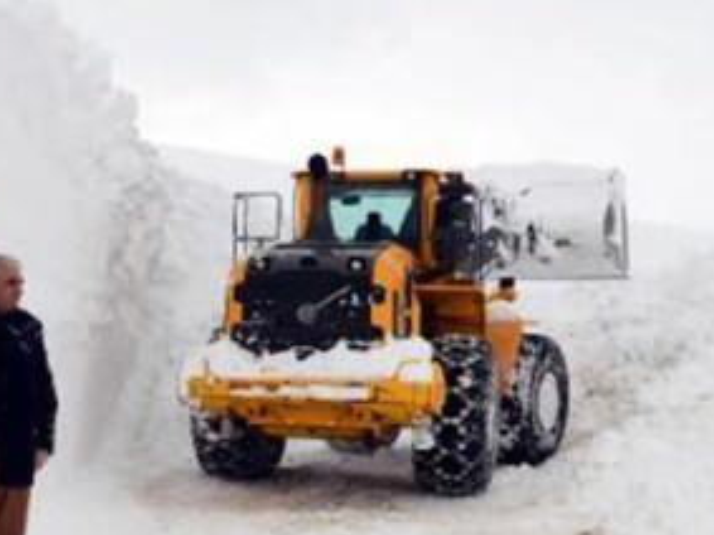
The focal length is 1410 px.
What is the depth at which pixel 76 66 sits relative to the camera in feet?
40.1

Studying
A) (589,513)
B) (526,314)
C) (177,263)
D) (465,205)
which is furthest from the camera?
(526,314)

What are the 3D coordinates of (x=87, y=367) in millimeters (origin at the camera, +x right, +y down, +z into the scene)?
(-2128, 788, 11003)

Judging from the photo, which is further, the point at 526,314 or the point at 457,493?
the point at 526,314

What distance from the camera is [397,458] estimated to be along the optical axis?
12.8 metres

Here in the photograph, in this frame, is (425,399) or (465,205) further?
(465,205)

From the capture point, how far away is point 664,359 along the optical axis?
13210 millimetres

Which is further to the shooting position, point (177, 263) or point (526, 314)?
point (526, 314)

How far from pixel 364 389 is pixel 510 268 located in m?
3.42

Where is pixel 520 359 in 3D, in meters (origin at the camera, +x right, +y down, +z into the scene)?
(1.41, 0.79, 12.26)

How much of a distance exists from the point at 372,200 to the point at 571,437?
9.57ft

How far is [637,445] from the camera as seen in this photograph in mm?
10492

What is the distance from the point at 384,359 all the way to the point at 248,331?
1114 mm

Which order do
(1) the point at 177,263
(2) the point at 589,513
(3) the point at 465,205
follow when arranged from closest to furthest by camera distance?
(2) the point at 589,513, (3) the point at 465,205, (1) the point at 177,263

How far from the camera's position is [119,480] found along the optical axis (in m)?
10.9

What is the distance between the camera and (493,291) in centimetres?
1248

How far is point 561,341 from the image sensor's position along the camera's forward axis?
15.3 meters

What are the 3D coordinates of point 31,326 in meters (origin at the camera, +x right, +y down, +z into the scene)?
(-1.45, 0.26, 6.18)

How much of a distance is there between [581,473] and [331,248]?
2511mm

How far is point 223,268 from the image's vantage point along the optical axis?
49.7 feet

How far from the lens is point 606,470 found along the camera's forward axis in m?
10.2

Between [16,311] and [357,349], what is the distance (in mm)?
4401

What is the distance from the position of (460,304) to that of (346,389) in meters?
2.08
